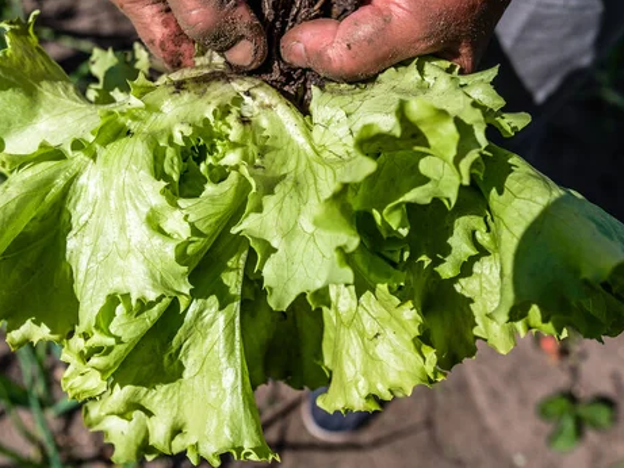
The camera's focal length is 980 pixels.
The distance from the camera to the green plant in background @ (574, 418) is 147.5 cm.
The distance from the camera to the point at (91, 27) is 181.0 cm.
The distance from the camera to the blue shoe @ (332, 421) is 139.9 cm.
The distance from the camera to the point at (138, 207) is 89.6 cm.
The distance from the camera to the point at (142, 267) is 88.7 cm.
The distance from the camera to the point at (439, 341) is 94.3 cm.
